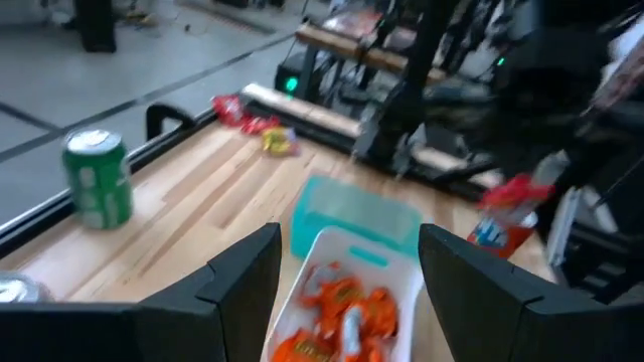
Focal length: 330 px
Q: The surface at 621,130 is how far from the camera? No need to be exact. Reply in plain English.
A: 29 centimeters.
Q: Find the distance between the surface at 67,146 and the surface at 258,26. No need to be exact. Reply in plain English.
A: I get 515 centimeters.
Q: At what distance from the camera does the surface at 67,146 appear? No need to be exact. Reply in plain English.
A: About 35 centimeters from the camera.
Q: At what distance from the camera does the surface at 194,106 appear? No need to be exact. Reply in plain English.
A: Estimated at 254 centimeters.
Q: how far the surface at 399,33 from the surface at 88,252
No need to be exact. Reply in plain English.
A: 178 centimeters or so.
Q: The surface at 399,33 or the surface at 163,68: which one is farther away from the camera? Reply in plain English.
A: The surface at 163,68 is more distant.
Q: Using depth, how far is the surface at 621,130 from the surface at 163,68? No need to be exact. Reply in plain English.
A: 332 centimeters
